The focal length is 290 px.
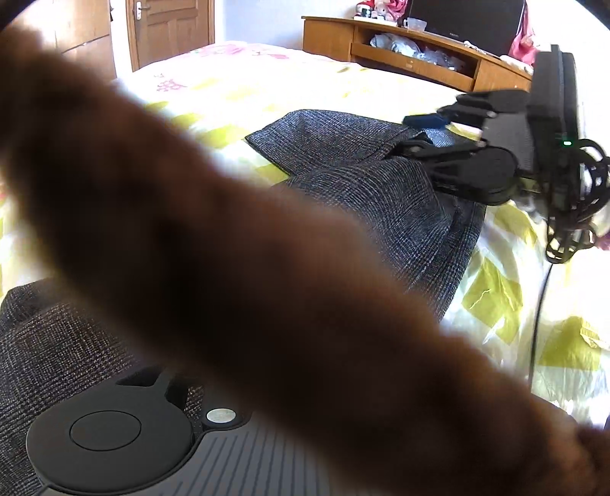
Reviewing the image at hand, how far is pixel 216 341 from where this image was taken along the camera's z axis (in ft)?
0.268

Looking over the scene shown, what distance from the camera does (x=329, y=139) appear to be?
0.274m

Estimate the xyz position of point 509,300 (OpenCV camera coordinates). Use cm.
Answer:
(16.0, 2.9, 17.9)

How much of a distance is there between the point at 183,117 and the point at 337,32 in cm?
131.1

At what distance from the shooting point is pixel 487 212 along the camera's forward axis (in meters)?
0.242

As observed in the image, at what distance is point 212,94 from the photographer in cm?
41.1

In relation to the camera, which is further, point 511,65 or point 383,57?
point 383,57

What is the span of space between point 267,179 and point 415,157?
13.8cm

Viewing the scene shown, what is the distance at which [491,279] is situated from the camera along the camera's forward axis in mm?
191

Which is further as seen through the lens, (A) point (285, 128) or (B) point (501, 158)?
(A) point (285, 128)

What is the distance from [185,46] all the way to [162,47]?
247 mm

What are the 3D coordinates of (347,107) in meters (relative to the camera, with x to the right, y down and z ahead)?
(0.063, -0.229, 0.371)

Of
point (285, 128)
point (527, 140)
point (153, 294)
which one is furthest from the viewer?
point (285, 128)

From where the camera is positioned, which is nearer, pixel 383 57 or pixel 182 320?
pixel 182 320

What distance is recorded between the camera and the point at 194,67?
1.914 ft

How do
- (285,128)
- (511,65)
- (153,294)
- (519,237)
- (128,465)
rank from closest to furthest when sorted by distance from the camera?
(128,465) → (153,294) → (519,237) → (285,128) → (511,65)

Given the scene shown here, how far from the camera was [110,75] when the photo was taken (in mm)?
1371

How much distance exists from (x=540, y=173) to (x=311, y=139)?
0.724 ft

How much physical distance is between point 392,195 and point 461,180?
62 millimetres

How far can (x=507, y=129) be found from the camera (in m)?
0.167

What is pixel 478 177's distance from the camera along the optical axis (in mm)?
173

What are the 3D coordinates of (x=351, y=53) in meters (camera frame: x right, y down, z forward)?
(0.241, -1.082, 1.165)

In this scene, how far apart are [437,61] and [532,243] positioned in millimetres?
1235
